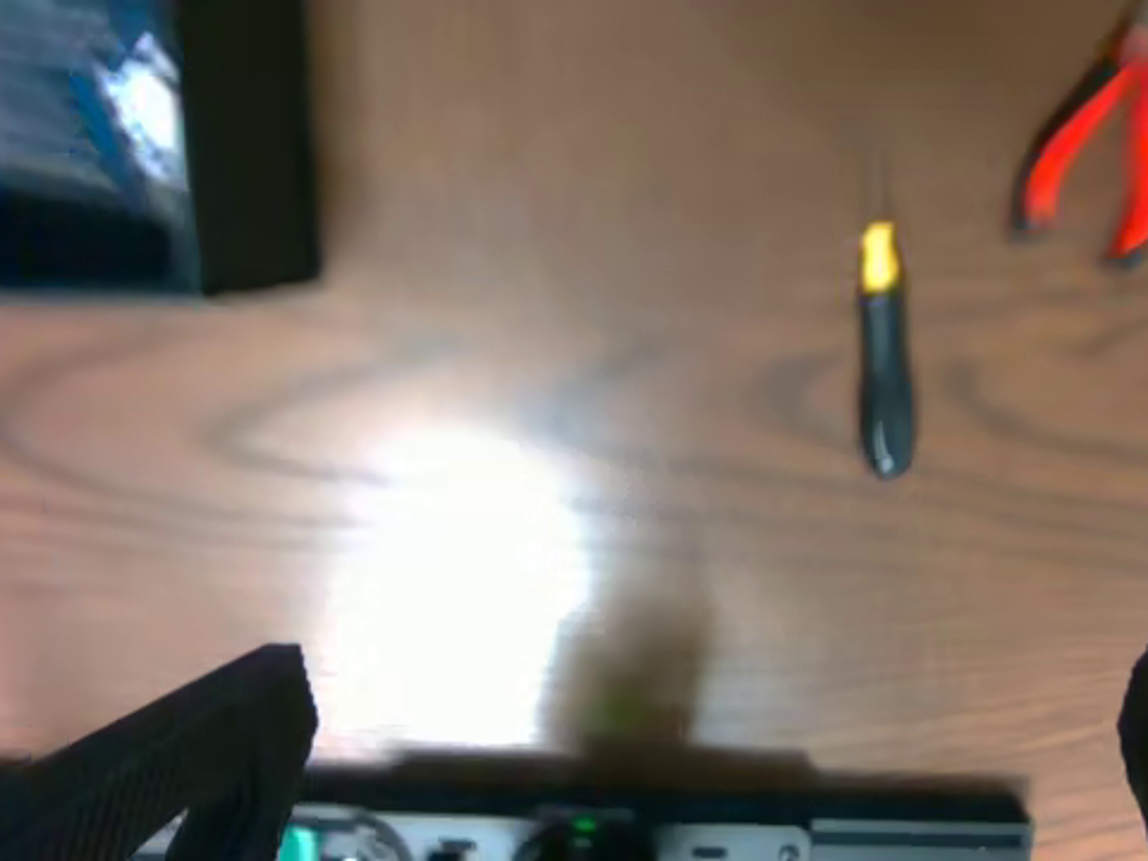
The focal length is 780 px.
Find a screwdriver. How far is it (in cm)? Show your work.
Location: (886, 393)
Edge pixels: (887, 218), (887, 479)
Span in the image = 479 - 218 = 261 px
Real span ≈ 10.3 cm
Depth = focal length * real span / span in the image = 780 * 10.3 / 261 = 30.8 cm
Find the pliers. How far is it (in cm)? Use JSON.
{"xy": [1130, 72], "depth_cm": 28.5}
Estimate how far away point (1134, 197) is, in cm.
29.9
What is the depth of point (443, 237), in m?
0.30
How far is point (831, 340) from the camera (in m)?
0.32
